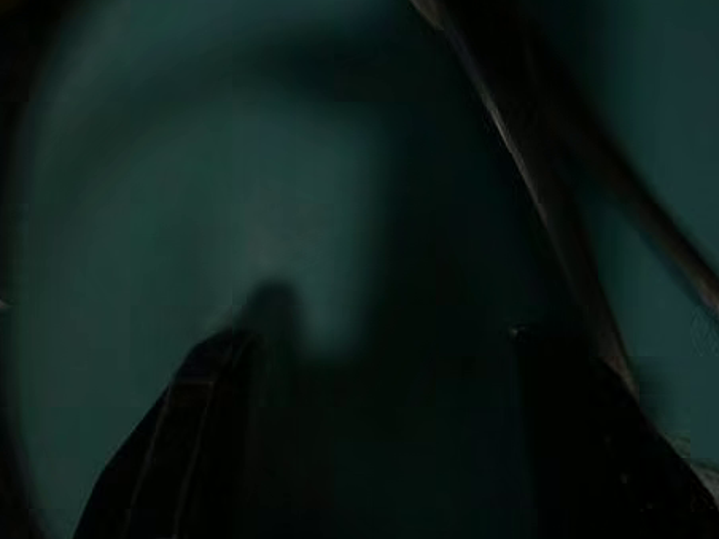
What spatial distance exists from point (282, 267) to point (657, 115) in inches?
2.92

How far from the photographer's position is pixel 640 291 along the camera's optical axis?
0.116 m

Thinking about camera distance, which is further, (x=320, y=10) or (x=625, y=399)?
(x=320, y=10)

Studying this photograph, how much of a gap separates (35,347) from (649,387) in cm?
11.7

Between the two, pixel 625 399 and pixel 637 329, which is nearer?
pixel 625 399

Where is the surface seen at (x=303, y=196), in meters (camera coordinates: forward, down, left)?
(0.124, -0.014, 0.011)

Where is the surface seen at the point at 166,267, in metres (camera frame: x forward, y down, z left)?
(0.122, 0.000, 0.037)

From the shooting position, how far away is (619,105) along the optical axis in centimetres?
11.7

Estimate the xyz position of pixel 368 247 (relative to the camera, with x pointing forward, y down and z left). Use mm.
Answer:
(124, -4, -2)

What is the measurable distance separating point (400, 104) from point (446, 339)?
4.5cm

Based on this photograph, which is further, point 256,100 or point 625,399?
point 256,100

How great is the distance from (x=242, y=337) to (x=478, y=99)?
0.197 feet

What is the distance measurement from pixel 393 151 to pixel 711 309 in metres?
0.063

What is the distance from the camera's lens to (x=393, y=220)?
4.85 inches

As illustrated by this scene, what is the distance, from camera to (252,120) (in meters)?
0.122

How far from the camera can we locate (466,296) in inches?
4.74

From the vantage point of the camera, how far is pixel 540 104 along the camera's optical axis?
11.7 centimetres

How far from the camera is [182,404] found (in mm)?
82

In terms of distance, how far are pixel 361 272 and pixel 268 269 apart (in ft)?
0.060

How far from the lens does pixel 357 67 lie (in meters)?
0.121

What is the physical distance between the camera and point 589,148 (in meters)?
0.116
